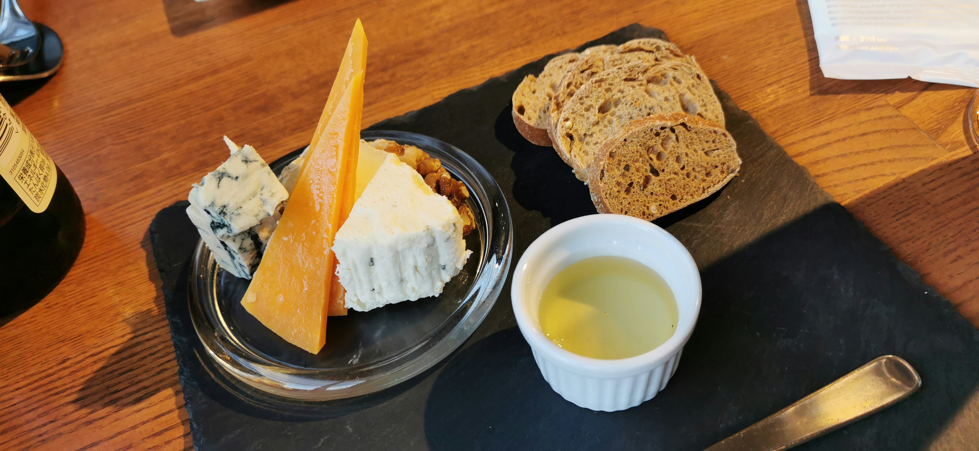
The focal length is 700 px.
Prompt: I'm about to grab the clear glass plate located at (x=372, y=332). How wide is it in m?
Response: 0.115 m.

Prompt: To grasp the crumbly white cheese located at (x=397, y=240), what opening width is needed in m?
Response: 0.043 m.

Prompt: The blue cheese cube less wide than 0.02 m?
Response: No.

Prompt: What distance is the clear glass plate located at (x=372, y=332) from the camera at in m?
Response: 0.257 m.

Prompt: From where this photo was taken, how far away is the blue cheese cube in m?
Response: 0.239 m.

